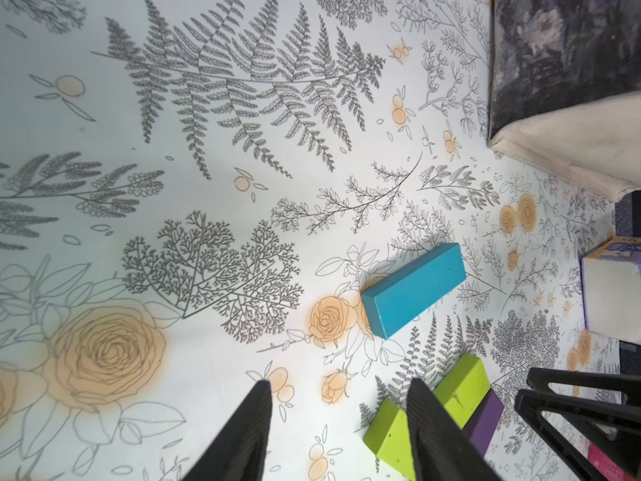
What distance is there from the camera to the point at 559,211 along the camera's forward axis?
0.315 m

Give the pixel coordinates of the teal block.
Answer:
(413, 291)

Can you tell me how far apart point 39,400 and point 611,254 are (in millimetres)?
530

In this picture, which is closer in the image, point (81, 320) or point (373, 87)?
point (81, 320)

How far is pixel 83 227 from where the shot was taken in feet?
0.378

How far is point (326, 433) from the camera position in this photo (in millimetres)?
165

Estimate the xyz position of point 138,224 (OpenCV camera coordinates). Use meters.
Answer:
(-0.080, -0.007, 0.124)

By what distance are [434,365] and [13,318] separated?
0.778 ft

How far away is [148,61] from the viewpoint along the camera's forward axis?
12.6cm

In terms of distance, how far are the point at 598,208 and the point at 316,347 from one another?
0.471m

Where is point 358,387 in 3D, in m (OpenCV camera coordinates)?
(0.026, 0.090, 0.176)

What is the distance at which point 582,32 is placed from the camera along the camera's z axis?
8.27 inches

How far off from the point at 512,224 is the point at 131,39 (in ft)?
1.046

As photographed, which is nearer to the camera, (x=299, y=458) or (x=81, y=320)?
(x=81, y=320)

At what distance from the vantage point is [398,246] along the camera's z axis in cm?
19.3

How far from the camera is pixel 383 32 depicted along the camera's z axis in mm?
189

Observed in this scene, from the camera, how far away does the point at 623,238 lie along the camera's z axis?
37.7 centimetres

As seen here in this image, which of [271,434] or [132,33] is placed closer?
[132,33]
